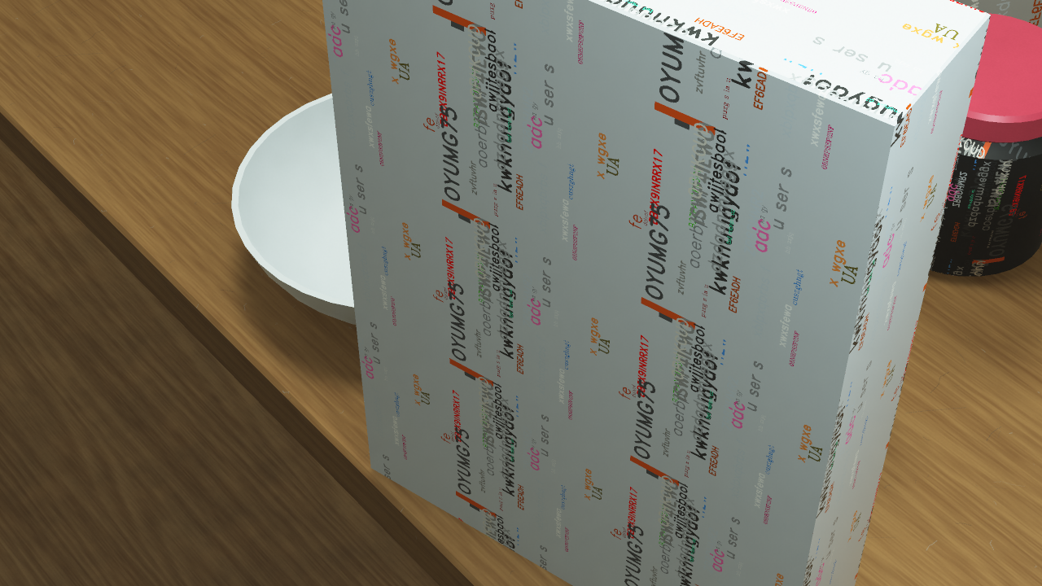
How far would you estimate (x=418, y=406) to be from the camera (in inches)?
26.10

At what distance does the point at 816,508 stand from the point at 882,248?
110 mm

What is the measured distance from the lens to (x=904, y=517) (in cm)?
69.9

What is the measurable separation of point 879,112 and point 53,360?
1.664 meters

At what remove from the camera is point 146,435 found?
74.58 inches

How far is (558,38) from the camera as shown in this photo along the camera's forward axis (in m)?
0.491

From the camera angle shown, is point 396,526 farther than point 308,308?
No

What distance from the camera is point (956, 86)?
47.1 cm

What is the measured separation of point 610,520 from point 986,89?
0.265 metres

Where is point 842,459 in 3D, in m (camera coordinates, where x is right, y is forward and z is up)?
(0.104, 0.550, -0.054)

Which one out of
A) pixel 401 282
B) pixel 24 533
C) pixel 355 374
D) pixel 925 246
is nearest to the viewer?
pixel 925 246

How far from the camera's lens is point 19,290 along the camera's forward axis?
2052mm

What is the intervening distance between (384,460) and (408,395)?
0.176 feet

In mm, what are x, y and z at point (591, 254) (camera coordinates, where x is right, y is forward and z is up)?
(22, 542, 12)

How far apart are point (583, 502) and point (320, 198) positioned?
0.821 feet

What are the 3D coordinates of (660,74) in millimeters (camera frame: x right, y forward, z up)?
(39, 475, 61)

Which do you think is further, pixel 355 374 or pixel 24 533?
pixel 24 533

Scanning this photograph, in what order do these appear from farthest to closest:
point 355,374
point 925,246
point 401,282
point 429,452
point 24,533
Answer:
point 24,533 → point 355,374 → point 429,452 → point 401,282 → point 925,246

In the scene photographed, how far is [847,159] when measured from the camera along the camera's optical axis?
0.452 meters

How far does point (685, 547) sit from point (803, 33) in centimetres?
22.0

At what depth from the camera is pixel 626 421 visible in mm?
585

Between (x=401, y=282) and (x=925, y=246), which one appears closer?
(x=925, y=246)

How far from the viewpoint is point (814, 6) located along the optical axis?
471 millimetres
